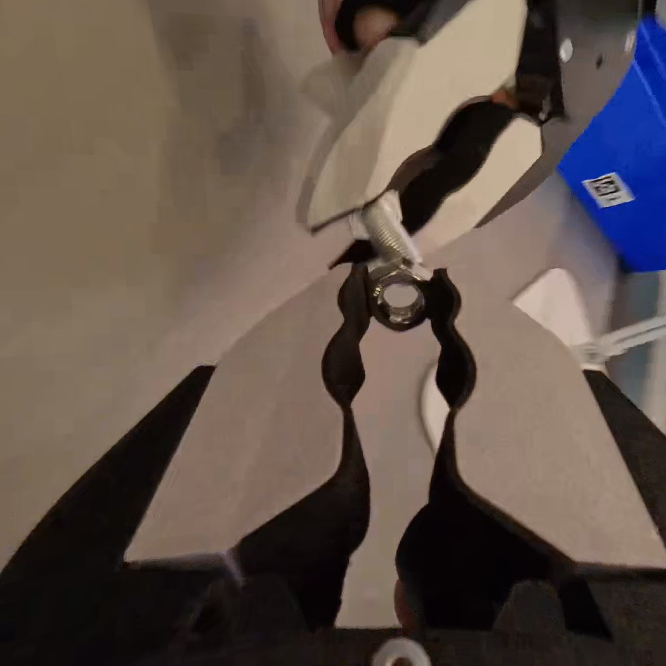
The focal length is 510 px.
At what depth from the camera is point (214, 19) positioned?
0.26m

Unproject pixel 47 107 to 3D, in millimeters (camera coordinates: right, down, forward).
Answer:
(-107, -88, 212)

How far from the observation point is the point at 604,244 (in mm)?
489

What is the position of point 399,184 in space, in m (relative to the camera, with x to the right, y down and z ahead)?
(0.027, -0.055, 0.185)

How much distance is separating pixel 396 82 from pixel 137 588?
12.4cm

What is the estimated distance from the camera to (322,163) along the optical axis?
0.460 ft

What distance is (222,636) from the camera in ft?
0.21

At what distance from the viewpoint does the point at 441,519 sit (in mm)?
302

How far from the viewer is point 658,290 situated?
57.1 cm

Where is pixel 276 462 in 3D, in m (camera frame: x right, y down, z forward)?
(-0.007, 0.019, 0.076)

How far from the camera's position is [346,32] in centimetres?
15.8

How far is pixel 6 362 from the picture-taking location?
198mm

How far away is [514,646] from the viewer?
1.97 inches
